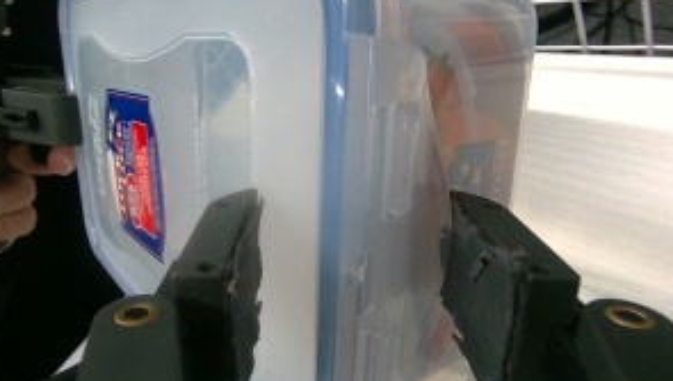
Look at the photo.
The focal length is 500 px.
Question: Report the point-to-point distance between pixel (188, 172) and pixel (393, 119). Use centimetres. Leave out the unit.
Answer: 10.3

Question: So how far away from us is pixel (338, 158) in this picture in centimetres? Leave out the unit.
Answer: 8.6

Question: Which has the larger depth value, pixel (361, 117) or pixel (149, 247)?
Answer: pixel (149, 247)

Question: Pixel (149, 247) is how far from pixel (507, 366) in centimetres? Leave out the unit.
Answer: 17.2

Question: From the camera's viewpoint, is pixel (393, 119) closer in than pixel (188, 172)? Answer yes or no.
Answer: Yes.

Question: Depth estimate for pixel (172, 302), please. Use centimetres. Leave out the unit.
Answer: 7.0

